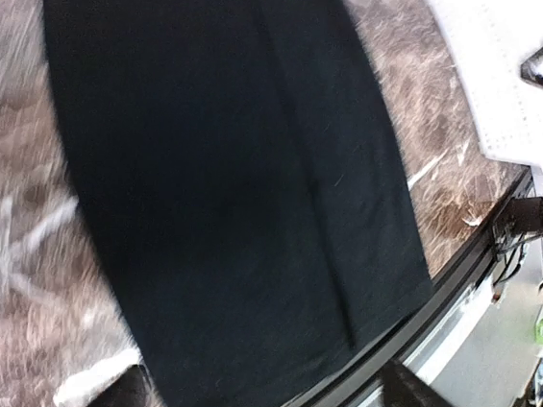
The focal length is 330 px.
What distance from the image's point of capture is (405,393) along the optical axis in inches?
2.87

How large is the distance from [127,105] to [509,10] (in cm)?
46.0

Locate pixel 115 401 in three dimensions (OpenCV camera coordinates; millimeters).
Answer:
(-39, 50, 66)

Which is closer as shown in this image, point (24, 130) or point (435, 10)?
point (24, 130)

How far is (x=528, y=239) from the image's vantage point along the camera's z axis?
43.0 cm

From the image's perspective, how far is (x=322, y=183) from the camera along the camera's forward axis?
0.260 m

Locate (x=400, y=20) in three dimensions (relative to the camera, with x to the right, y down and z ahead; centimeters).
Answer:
(16.4, -22.9, 35.0)

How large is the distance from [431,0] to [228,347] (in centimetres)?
52.0

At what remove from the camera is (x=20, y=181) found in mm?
153

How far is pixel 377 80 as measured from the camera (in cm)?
30.6

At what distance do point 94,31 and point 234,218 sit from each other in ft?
0.521

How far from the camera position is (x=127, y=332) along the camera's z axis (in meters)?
0.179

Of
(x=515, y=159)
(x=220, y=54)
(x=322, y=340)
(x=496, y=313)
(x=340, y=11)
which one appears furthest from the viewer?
(x=496, y=313)

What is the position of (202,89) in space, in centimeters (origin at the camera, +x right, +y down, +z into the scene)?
(-4.7, -7.8, 21.2)

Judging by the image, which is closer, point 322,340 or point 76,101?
point 76,101

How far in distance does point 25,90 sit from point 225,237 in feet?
0.538

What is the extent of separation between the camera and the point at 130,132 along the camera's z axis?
0.189 metres

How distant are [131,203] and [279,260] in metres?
0.111

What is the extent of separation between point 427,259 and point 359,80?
0.200 meters

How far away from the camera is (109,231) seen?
17.9 centimetres

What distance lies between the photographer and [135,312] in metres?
0.183

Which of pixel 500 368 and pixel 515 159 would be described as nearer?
pixel 515 159

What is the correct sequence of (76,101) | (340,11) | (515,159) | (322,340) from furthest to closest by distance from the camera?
(515,159) → (340,11) → (322,340) → (76,101)
